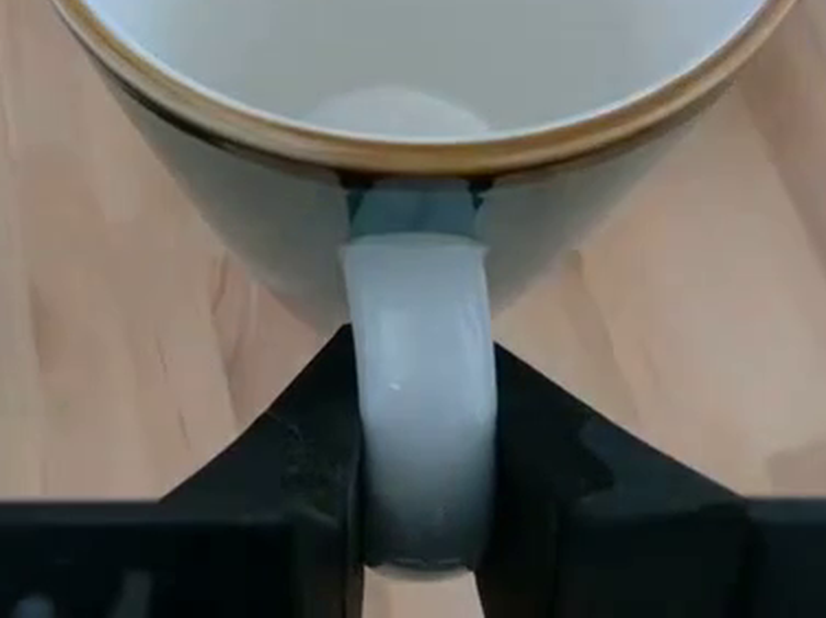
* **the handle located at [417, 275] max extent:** 0.036 m
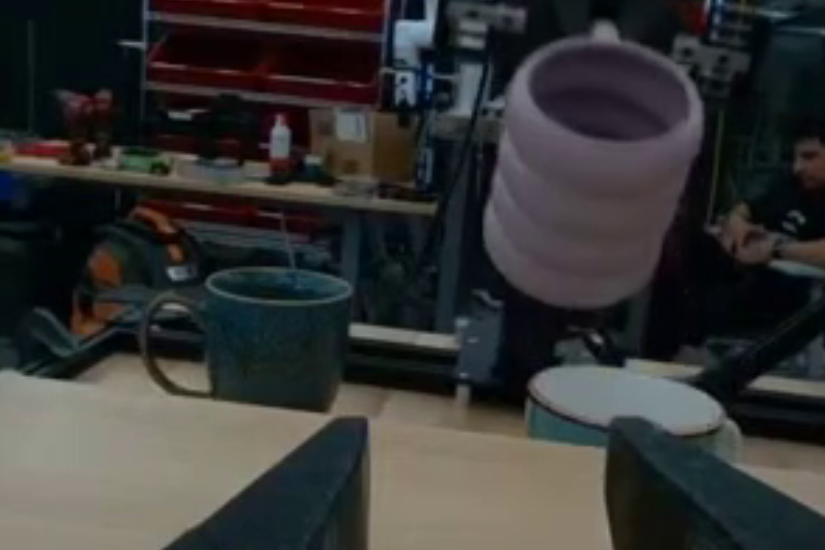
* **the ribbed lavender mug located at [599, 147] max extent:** 0.125 m
